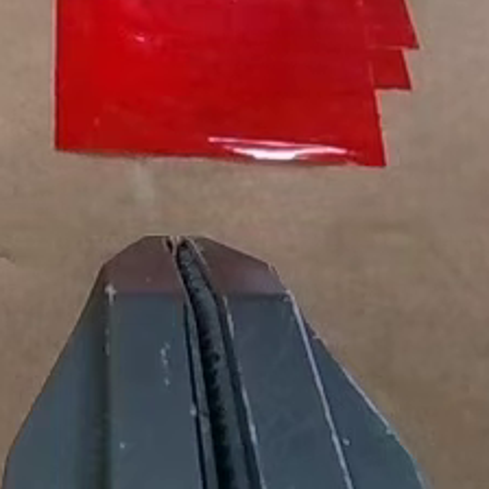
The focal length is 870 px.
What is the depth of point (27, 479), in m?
0.062
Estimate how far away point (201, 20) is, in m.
0.126
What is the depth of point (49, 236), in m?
0.108
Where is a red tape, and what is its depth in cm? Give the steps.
Position in the image: (234, 20)
Edge pixels: (57, 7), (411, 25)
Size in pixels = √((411 - 57)² + (25 - 7)²) = 354 px
Real size ≈ 5.3 cm
Distance from the camera = focal length · real size / size in pixels = 870 · 5.3 / 354 = 13.0 cm
